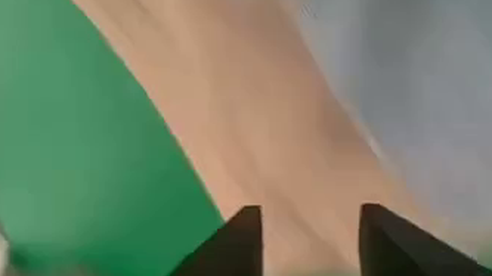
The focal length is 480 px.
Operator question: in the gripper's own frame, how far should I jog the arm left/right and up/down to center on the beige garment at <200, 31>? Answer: Move the gripper 0.040 m left and 0.032 m up.
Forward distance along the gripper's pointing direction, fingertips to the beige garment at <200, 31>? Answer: Something like 0.121 m.
